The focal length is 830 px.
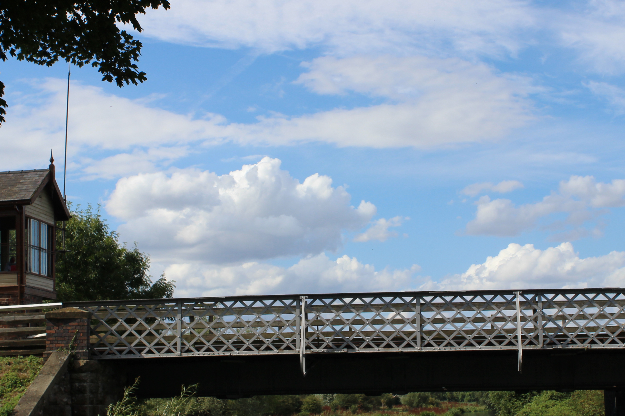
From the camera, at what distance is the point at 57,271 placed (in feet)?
141

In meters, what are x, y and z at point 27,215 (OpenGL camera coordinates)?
(-9.11, -0.24, -27.06)

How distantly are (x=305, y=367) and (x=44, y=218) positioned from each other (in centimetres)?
1261

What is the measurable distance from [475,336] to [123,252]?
29318 mm

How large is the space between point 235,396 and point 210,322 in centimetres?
253

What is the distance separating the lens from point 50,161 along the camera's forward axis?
29644 millimetres

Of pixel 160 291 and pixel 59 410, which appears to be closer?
pixel 59 410

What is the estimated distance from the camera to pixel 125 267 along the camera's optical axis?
45.6 m

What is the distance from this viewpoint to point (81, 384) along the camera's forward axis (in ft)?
66.5

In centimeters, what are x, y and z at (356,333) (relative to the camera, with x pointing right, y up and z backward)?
(109, -310, -2053)

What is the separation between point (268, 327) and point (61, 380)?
4971 millimetres

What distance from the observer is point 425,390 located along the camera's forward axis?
2180 centimetres

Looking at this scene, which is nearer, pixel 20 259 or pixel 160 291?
pixel 20 259

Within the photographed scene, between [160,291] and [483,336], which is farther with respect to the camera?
[160,291]

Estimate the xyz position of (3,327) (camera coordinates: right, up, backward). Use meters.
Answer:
(-8.07, -3.14, -22.24)

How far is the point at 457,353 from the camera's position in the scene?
21168 millimetres

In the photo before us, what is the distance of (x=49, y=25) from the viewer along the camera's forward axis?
1078 centimetres

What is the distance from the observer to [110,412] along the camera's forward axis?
19200 millimetres

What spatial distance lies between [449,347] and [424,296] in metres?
1.38

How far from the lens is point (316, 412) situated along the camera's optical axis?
79096 mm

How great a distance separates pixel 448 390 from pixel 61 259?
1090 inches

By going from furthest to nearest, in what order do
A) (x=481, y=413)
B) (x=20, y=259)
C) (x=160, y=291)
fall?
(x=481, y=413) → (x=160, y=291) → (x=20, y=259)

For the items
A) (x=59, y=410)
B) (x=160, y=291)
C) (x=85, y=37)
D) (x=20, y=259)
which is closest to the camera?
(x=85, y=37)
